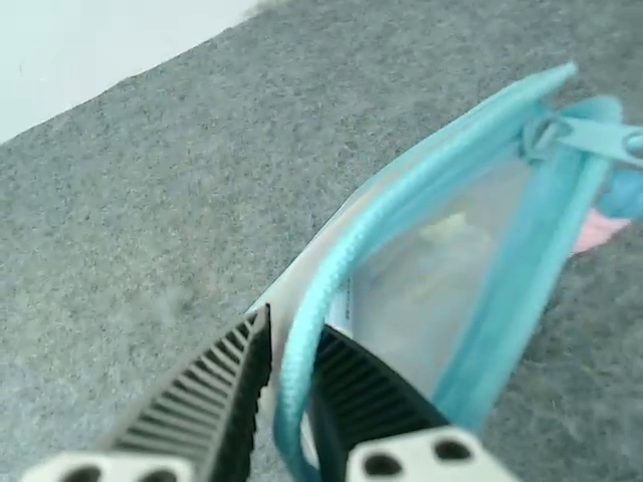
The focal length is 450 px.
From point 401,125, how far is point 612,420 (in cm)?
20.4

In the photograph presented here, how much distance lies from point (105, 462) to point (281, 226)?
0.238 m

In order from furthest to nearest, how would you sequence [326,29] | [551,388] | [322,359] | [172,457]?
[326,29]
[551,388]
[322,359]
[172,457]

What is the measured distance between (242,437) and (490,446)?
18.9 cm

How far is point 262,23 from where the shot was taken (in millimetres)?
358

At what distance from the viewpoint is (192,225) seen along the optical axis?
0.325 m

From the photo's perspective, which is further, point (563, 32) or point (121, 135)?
point (121, 135)

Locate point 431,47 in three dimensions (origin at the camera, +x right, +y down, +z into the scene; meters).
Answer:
(0.076, -0.134, 0.310)

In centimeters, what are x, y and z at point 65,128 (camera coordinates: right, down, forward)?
(-21.9, -10.0, 39.3)

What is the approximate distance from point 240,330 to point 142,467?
1.85 inches

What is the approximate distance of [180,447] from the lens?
0.078 meters

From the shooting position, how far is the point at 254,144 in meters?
0.329

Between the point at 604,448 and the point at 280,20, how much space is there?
34.8 cm

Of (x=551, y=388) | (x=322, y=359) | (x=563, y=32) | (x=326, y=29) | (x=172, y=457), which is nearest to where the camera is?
(x=172, y=457)

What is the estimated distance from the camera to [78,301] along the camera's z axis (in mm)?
334

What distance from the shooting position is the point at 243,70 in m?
0.351

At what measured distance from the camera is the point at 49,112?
1.378ft

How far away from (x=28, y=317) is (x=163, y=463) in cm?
33.4

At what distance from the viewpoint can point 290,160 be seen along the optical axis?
0.317 m

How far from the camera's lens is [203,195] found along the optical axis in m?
0.330

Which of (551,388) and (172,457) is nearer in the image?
(172,457)

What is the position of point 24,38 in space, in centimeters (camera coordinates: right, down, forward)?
(-24.1, -16.8, 37.0)

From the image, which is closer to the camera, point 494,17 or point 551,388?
point 551,388
